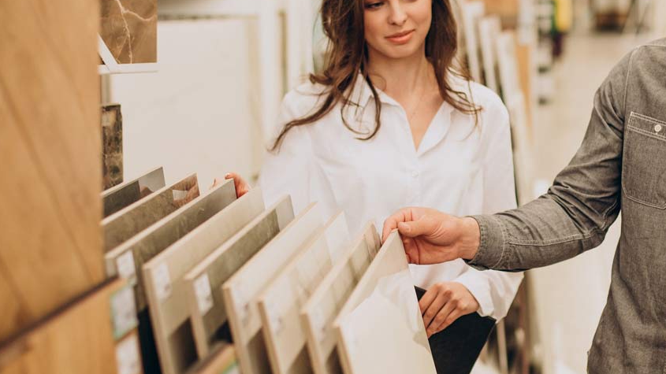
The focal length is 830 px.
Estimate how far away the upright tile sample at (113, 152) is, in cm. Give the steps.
Edge pixels: (111, 104), (113, 186)
True span ≈ 15.4 cm
Span in the image = √((113 - 111)² + (186 - 104)²) = 82 px
Distance = focal length · true span / span in the image = 830 · 15.4 / 82 = 155.9 cm
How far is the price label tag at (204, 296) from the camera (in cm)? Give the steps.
Edge pixels: (200, 275), (206, 312)
True span ≈ 4.2 cm
Span in the image = √((206 - 200)² + (312 - 275)²) = 37 px
Distance = focal length · true span / span in the image = 830 · 4.2 / 37 = 94.2 cm
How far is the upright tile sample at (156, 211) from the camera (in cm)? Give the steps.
Edge pixels: (102, 235), (197, 176)
True span ≈ 15.2 cm
Span in the image = √((197 - 102)² + (235 - 176)²) = 112 px
Distance = focal length · true span / span in the image = 830 · 15.2 / 112 = 112.6 cm
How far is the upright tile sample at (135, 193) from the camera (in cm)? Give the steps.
Edge pixels: (102, 205), (163, 172)
True span ≈ 10.1 cm
Span in the image = √((163 - 102)² + (205 - 172)²) = 69 px
Distance = focal length · true span / span in the image = 830 · 10.1 / 69 = 121.5 cm
